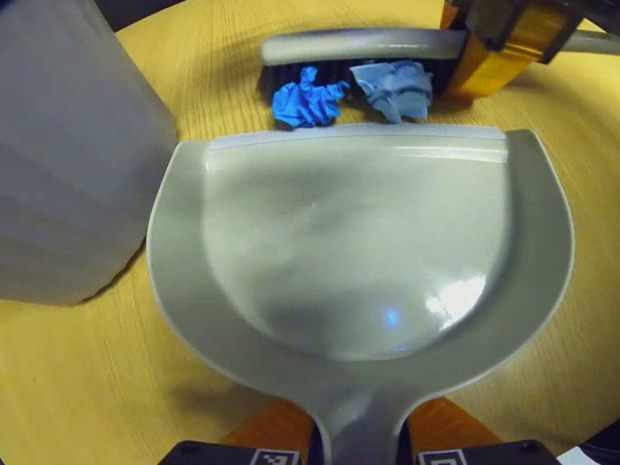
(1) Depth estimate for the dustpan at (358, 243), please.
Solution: ~0.148 meters.
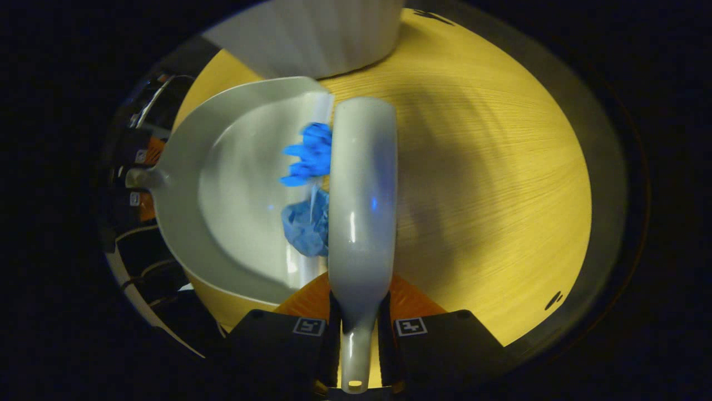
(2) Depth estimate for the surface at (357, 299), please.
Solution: ~0.092 meters.
